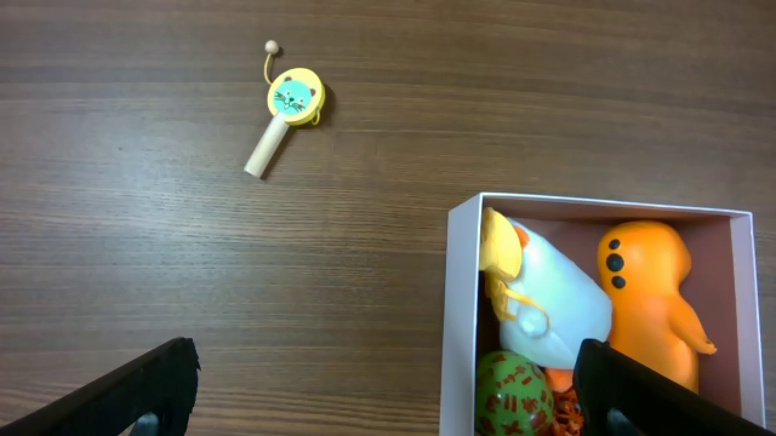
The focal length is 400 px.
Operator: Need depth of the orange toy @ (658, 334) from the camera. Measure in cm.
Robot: 28 cm
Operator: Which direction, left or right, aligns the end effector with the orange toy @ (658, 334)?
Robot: right
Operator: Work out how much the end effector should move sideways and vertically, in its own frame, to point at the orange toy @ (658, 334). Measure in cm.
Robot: 19 cm to the right; 13 cm down
